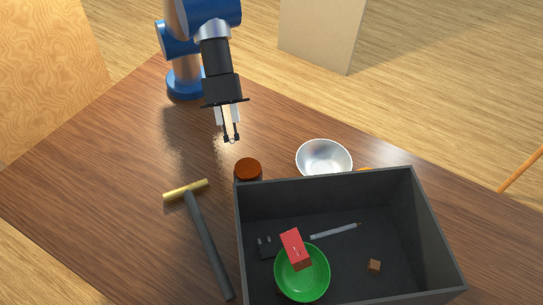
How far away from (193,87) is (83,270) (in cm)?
56.3

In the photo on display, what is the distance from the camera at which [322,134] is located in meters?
1.04

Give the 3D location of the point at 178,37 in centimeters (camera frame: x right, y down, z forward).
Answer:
(-23.8, -29.3, 93.8)

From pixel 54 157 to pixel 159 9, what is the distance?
2.00 meters

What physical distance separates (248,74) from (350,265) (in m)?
1.66

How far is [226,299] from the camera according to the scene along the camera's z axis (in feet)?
2.42

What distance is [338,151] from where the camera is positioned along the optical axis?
974 mm

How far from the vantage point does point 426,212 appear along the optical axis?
0.73 m

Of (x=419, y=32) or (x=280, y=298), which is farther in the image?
(x=419, y=32)

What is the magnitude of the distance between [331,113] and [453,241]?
51.66 inches

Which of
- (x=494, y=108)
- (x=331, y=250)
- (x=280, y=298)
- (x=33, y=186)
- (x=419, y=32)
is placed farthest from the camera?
(x=419, y=32)

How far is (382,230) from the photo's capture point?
86.7 centimetres

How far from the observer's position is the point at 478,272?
819 millimetres

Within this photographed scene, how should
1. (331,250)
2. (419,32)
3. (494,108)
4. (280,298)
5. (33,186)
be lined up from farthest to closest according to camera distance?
(419,32) → (494,108) → (33,186) → (331,250) → (280,298)

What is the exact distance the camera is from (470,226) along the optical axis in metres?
0.89

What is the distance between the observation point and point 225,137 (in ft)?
2.63

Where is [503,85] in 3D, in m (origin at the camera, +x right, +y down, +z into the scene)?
(1.467, -0.427, 2.318)

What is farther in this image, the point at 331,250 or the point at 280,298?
the point at 331,250

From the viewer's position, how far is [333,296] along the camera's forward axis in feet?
2.52

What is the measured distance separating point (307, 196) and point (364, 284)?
222 millimetres

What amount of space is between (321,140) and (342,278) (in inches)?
14.08

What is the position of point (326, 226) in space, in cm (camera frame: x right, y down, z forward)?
(13.1, 17.4, 86.7)

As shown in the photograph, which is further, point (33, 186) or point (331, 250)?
point (33, 186)
